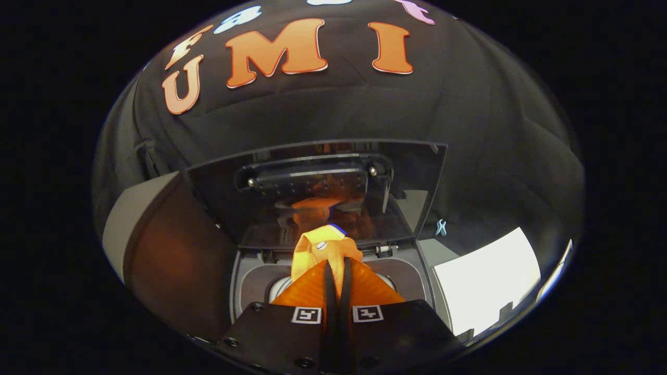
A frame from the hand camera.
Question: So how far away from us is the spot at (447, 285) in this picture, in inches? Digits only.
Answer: 10.5

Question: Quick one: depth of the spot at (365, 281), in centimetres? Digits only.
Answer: 9.9

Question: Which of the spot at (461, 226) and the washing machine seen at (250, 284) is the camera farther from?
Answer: spot at (461, 226)

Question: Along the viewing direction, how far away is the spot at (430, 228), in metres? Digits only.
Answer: 1.087

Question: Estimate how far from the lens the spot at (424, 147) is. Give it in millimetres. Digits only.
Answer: 172

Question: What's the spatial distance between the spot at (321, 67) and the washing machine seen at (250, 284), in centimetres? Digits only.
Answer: 68.8

